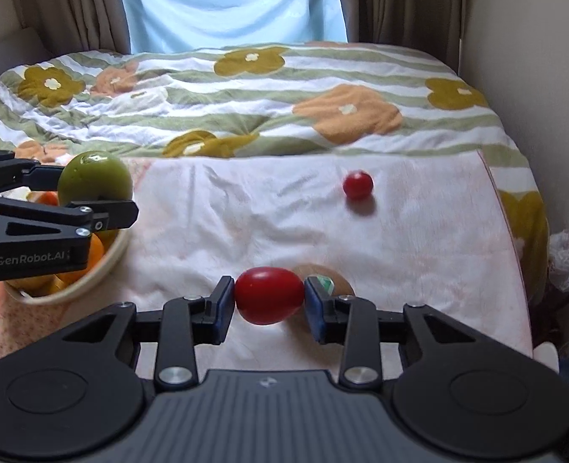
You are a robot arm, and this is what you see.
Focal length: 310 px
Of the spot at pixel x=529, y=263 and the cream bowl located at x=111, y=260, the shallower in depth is the cream bowl located at x=111, y=260.
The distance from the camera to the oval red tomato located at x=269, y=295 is 137 millimeters.
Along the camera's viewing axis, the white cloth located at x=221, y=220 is 327 millimeters out.
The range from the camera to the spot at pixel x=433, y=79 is 887 millimeters.
